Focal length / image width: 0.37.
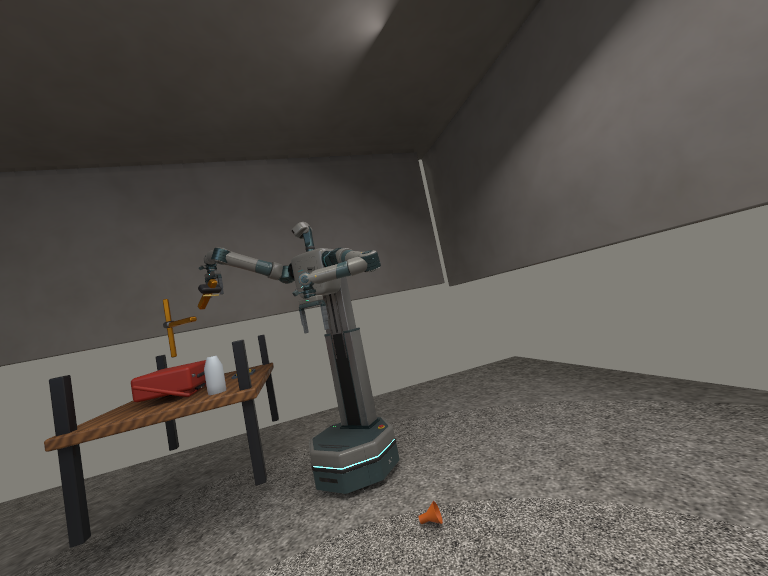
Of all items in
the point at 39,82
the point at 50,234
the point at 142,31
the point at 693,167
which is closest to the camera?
the point at 693,167

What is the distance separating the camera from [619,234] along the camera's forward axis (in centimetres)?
193.4

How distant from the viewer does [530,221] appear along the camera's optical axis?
260.0cm

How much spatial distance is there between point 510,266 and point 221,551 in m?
2.890

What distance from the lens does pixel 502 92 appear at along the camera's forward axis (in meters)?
2.649

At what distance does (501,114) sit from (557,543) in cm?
296.4

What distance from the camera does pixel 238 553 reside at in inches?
59.11

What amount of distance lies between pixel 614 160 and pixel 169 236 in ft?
12.520

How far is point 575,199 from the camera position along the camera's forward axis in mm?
2177

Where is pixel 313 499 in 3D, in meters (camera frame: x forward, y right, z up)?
(1.832, -0.421, -1.264)

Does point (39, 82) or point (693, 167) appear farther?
point (39, 82)

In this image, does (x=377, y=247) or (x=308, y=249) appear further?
(x=377, y=247)

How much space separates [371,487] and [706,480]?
63.71 inches

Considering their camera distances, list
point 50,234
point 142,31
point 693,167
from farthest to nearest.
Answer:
point 50,234 > point 142,31 > point 693,167

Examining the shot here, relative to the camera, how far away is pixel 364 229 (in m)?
3.693

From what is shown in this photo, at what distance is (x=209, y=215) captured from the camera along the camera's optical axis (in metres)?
3.246

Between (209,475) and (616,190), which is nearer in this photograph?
(616,190)

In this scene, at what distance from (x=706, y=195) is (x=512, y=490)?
1.758 meters

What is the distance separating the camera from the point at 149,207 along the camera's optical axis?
122.20 inches

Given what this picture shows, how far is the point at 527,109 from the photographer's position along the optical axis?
2433mm

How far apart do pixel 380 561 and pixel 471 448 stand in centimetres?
98.1

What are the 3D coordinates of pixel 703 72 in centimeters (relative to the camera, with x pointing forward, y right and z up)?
(144.9, 151.0, 101.8)

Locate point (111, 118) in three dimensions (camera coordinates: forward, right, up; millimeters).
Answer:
(2453, -2180, 1356)
